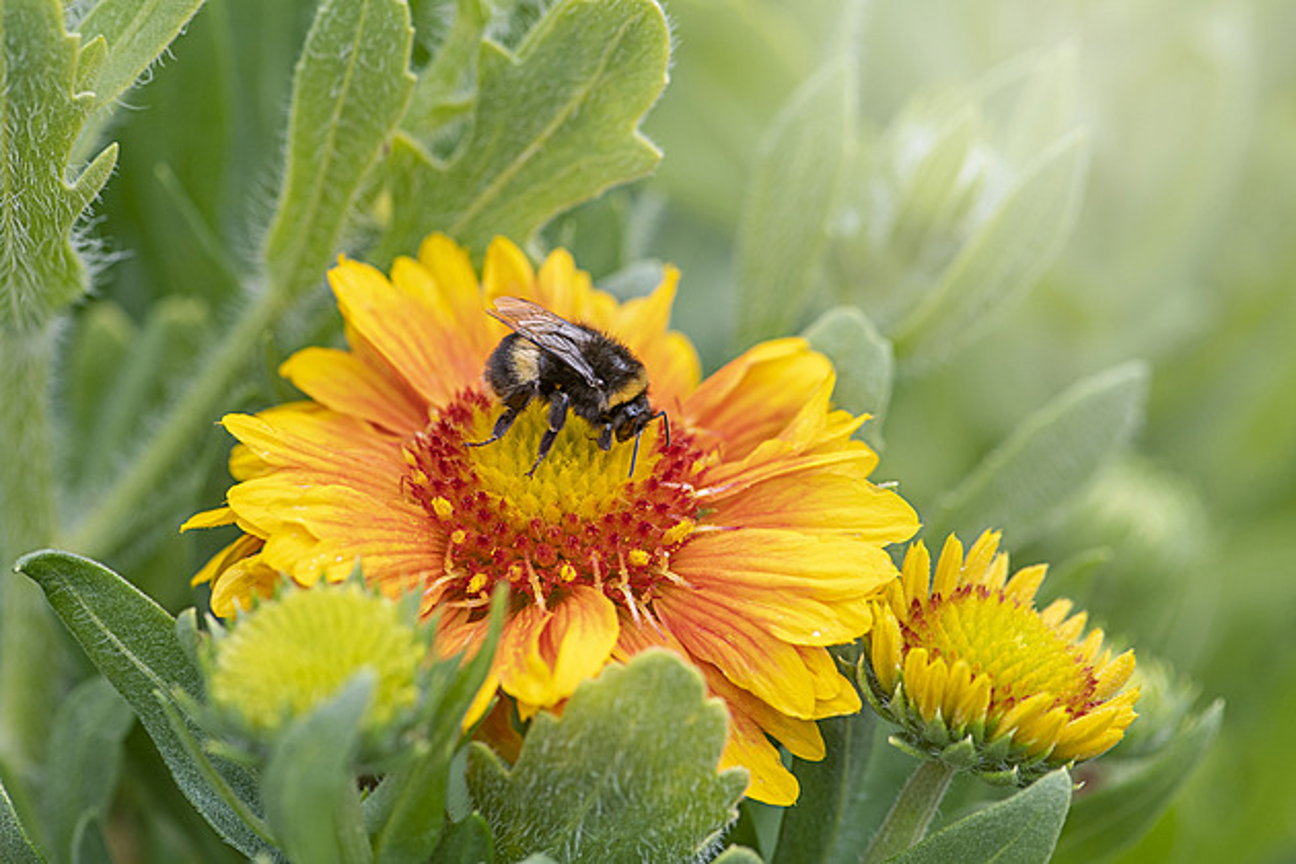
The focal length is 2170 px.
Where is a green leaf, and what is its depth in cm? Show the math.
Location: (142, 673)
Opposite edges: (60, 552), (260, 850)
Apparent span = sqrt((260 - 60)**2 + (850 - 552)**2) = 359 px
Actual span ~ 3.1 cm
Distance from the camera = focal length * actual span / apparent span = 2170 * 3.1 / 359 = 18.7 cm
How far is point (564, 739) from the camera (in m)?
0.18
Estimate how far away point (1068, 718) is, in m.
0.18
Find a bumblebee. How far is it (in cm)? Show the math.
Location: (566, 377)
Opposite edges: (488, 313), (669, 435)
Apparent span = sqrt((669 - 488)**2 + (435 - 313)**2) = 218 px
Actual span ~ 2.1 cm
Distance from the camera = focal length * actual span / apparent span = 2170 * 2.1 / 218 = 20.9 cm
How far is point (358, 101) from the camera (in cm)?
20.8
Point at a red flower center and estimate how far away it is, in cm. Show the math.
Location: (552, 505)
Opposite edges: (404, 482), (694, 525)
Apparent span = sqrt((694 - 404)**2 + (525 - 482)**2) = 293 px
Actual span ~ 2.7 cm
Distance from the camera = focal length * actual span / apparent span = 2170 * 2.7 / 293 = 20.0 cm
